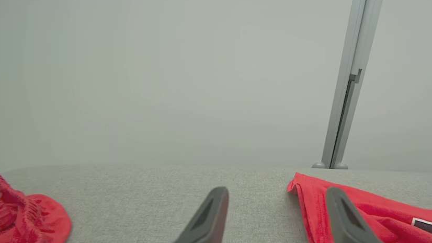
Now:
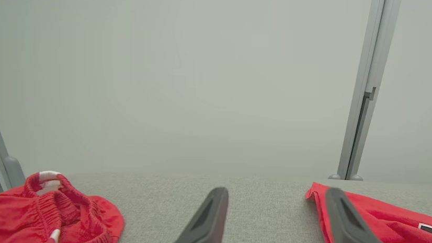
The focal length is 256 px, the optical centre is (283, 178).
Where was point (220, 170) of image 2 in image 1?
[197, 159]
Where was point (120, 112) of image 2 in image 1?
[81, 96]
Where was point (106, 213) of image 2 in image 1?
[49, 216]
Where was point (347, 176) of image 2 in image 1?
[331, 165]
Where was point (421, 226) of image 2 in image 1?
[415, 221]
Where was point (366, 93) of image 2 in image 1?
[352, 75]
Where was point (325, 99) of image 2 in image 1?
[308, 82]
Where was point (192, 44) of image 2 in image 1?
[159, 18]
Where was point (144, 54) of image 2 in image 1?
[104, 29]
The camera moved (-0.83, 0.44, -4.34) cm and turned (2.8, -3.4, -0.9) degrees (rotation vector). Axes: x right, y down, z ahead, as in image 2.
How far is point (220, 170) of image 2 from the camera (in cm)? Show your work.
Match in image 1: (197, 159)
Lens distortion: small
With the camera's turn undone = (197, 159) rotated by (-2.8, 3.4, 0.9) degrees = (214, 171)
Parallax in x = 214 - 220 = -6 px, too small to triangulate
Depth ≈ 76.9 cm
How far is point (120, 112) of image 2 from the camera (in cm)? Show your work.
Match in image 1: (81, 96)
Lens distortion: too large to triangulate
Depth ≈ 68.0 cm
